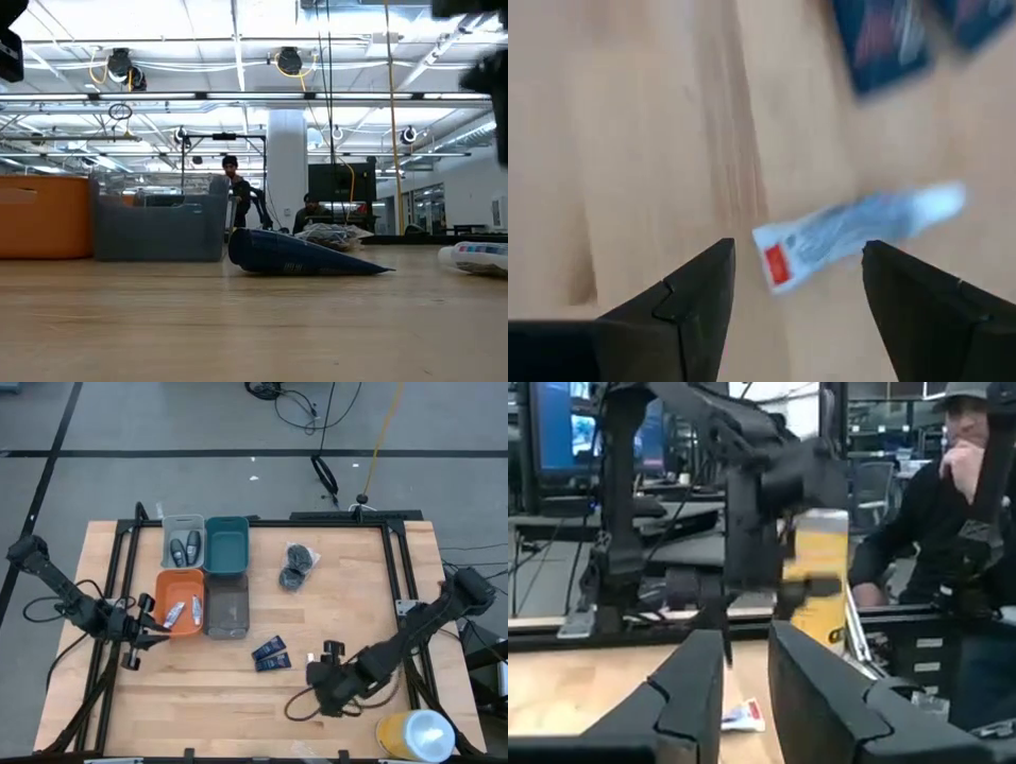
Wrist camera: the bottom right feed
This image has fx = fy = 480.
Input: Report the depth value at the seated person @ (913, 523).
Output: 148.0 centimetres
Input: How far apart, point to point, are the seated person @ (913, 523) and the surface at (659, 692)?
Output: 149.1 centimetres
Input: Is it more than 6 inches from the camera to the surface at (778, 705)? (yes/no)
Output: no
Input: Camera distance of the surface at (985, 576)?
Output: 87.2 centimetres
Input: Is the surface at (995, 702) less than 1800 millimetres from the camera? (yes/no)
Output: yes
